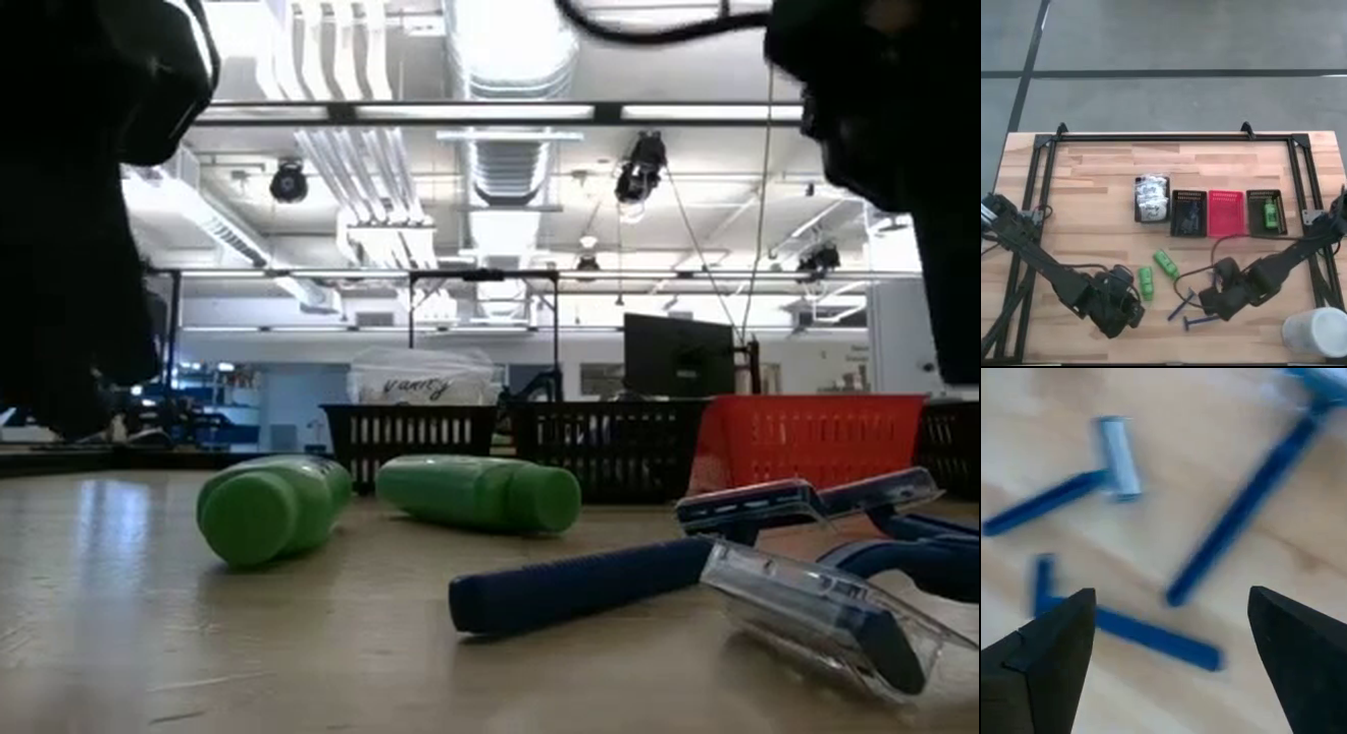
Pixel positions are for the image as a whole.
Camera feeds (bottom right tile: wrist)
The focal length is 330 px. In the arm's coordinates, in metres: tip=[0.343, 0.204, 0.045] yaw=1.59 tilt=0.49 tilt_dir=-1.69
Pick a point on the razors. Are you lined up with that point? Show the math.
Razors: at (1258, 485)
Spot straight below the gripper: (1220, 563)
Offset right in the image ~ 0.013 m
Offset up in the image ~ 0.035 m
Image right, in the arm's axes = (cos(yaw), sin(yaw)) = (cos(1.59), sin(1.59)) = (-0.019, 1.000)
Image up, in the arm's axes = (-sin(yaw), cos(yaw)) = (-1.000, -0.019)
Move = offset right * image right + offset up * image up = 0.013 * (-0.019, 1.000) + 0.035 * (-1.000, -0.019) = (-0.035, 0.012) m
New position = tip + move = (0.343, 0.204) + (-0.035, 0.012) = (0.308, 0.216) m
Distance to move = sqrt((-0.035)**2 + 0.012**2) = 0.037 m
Lined up (within 0.02 m)? 0.037 >= 0.02, so no
